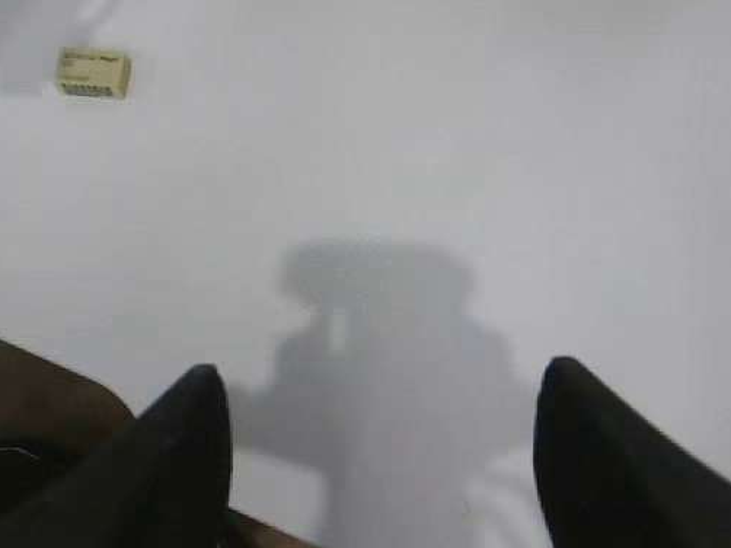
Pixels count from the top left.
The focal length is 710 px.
camera range to the point at <530, 391>: 12 in.
estimated depth of the point at <118, 145>: 14 in.
the point at <511, 67> observed depth: 15 in.
